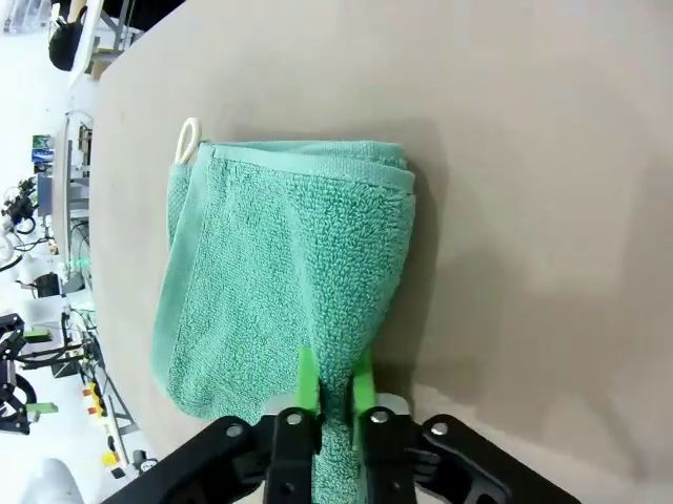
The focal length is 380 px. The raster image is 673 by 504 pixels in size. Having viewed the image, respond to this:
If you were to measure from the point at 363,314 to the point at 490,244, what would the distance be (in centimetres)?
4.9

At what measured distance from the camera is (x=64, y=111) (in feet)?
10.605

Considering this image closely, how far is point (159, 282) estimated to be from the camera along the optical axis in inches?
13.73

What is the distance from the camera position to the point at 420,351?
0.147 meters

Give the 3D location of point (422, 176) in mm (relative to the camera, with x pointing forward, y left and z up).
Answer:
(138, -31, 31)

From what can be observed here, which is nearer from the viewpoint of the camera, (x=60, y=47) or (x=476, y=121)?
(x=476, y=121)

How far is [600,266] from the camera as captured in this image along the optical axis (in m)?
0.096

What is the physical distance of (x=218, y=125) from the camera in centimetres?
23.9

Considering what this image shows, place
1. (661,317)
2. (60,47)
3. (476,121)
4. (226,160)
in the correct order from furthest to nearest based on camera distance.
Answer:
1. (60,47)
2. (226,160)
3. (476,121)
4. (661,317)

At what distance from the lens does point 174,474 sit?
7.7 centimetres

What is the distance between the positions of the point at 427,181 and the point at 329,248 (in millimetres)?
46

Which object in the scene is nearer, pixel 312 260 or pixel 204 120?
pixel 312 260

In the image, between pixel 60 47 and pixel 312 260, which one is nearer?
pixel 312 260

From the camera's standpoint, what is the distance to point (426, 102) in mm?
132

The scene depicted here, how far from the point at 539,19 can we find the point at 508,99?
0.032 m

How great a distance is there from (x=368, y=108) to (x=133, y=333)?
0.452m

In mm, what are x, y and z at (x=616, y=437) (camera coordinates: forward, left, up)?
(91, -92, -59)

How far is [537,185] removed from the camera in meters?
0.108

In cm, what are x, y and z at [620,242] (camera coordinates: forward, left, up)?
(9.0, -8.3, 0.5)

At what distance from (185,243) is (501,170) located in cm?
16.0

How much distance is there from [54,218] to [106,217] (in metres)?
1.635

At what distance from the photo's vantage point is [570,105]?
0.313ft

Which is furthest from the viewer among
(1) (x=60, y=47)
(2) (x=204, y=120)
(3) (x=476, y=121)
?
(1) (x=60, y=47)
